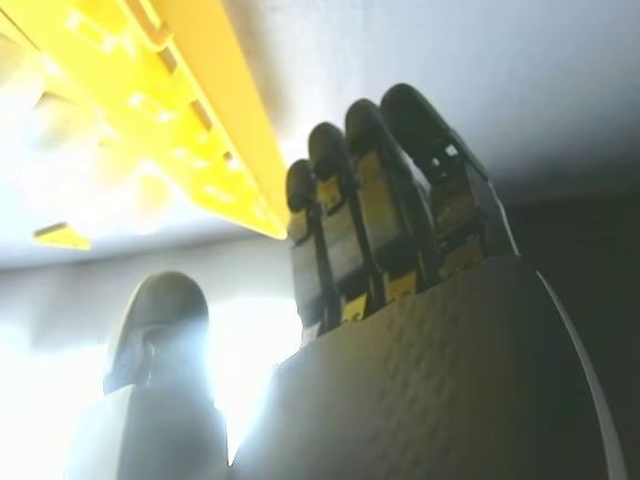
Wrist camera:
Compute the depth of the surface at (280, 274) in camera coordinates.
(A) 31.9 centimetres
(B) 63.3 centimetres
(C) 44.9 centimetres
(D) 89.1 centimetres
(C) 44.9 centimetres
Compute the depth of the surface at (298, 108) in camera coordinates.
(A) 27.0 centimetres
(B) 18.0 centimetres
(A) 27.0 centimetres
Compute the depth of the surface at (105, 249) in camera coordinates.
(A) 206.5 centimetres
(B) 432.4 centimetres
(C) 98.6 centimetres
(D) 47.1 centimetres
(D) 47.1 centimetres
